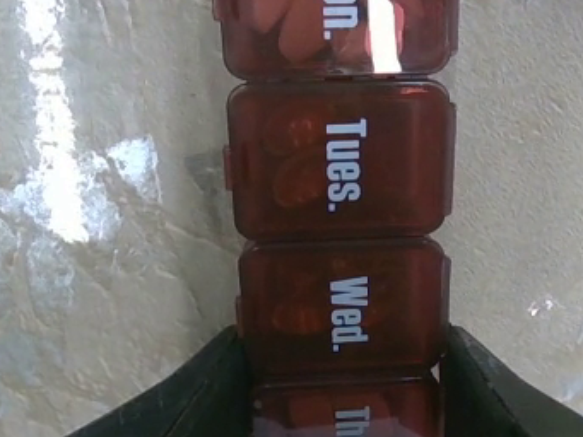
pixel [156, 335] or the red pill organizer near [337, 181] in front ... the red pill organizer near [337, 181]
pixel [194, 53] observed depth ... 13.4cm
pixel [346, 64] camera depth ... 11.4cm
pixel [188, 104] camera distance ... 13.7cm
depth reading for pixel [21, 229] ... 14.2cm
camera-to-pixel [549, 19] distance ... 13.7cm
